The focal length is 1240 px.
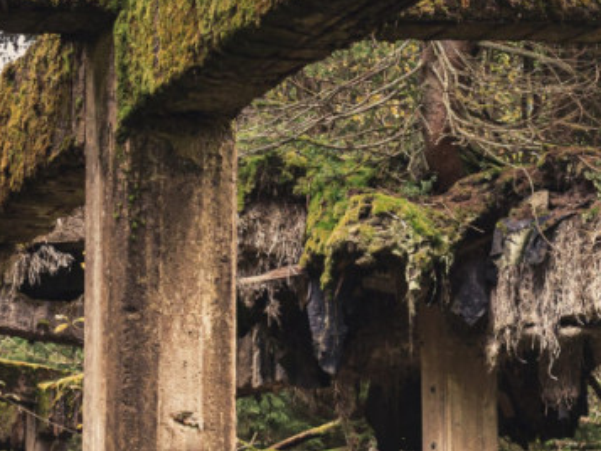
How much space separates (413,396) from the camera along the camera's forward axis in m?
12.4

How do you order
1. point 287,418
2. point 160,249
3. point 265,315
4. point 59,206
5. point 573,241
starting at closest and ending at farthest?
point 160,249, point 59,206, point 573,241, point 265,315, point 287,418

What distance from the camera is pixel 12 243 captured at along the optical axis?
7.67 metres

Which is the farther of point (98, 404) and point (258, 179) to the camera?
point (258, 179)

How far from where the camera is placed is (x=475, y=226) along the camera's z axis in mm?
9432

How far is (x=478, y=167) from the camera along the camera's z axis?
11.0 metres

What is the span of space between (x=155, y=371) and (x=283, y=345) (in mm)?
5848

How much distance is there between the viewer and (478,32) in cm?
495

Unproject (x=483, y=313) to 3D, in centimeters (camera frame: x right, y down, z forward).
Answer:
(143, 69, 957)

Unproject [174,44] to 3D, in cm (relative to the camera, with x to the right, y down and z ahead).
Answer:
(-47, -67, 462)

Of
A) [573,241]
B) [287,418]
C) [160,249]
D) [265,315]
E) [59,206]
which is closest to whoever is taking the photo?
[160,249]

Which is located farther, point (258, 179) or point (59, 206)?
point (258, 179)

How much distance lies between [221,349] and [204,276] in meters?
0.31

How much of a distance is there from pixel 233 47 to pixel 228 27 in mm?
76

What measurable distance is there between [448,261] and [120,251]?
4.61 m

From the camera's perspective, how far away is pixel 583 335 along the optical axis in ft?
31.6

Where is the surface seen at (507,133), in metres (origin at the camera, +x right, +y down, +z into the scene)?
(1.79, -0.79, 10.62)

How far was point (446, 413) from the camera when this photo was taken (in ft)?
34.6

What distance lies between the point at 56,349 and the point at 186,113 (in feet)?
72.4

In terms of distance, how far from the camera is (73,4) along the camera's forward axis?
202 inches

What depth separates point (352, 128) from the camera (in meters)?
11.9

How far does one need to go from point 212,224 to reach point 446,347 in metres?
5.78
